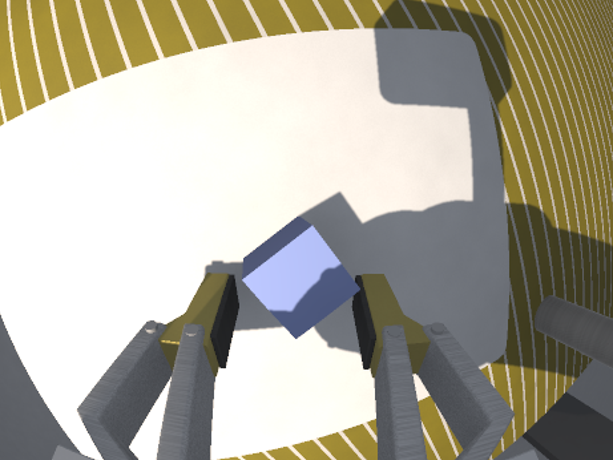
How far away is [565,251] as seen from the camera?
0.575ft

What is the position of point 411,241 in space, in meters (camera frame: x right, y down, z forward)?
(0.051, 0.006, 0.145)

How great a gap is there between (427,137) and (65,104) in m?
0.18

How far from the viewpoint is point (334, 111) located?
129mm

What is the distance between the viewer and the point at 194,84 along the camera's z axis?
0.12 meters

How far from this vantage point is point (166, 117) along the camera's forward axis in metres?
0.12

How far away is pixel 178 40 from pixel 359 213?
0.377ft

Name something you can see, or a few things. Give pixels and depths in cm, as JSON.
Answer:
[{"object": "cube", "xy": [298, 277], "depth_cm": 10.6}, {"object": "cylinder", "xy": [589, 333], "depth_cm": 12.8}]

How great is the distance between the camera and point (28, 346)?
4.56 inches

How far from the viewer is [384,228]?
5.57 inches

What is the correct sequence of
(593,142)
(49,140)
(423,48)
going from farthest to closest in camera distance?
(593,142), (423,48), (49,140)

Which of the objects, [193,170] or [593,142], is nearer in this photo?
[193,170]

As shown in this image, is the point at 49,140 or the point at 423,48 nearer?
the point at 49,140

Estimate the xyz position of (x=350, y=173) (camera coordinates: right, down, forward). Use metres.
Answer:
(0.019, -0.025, 0.134)

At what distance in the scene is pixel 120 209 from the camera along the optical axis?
118mm

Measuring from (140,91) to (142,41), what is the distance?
2.5cm

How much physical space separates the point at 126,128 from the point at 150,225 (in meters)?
0.04

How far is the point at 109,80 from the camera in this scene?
0.11m
